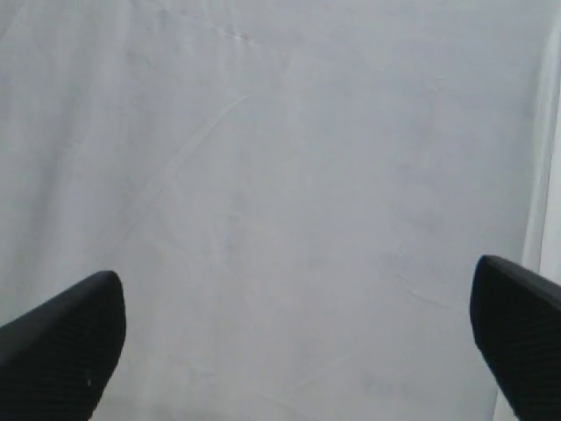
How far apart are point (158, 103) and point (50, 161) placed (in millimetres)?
222

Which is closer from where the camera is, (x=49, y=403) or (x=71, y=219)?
(x=49, y=403)

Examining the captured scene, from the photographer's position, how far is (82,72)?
83.0 centimetres

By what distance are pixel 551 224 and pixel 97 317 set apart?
806mm

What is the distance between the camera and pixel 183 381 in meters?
0.709

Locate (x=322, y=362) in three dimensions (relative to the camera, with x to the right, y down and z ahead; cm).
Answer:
(6.9, 27.6, 70.8)

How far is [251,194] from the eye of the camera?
0.766m

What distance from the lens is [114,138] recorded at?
0.798 metres

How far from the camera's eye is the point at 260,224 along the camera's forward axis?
753 mm

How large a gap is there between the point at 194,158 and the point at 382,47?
16.26 inches

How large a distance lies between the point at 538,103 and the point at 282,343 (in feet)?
2.071

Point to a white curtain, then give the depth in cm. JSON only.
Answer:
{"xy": [289, 175], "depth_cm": 77.3}

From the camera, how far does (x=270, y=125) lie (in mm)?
795

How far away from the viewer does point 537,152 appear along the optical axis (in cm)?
77.9

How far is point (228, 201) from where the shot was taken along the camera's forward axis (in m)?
0.764

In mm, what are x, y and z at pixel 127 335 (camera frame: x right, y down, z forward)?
(-253, 236, 723)

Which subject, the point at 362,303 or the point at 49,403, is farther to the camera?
the point at 362,303

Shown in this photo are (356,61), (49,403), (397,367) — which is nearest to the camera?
(49,403)
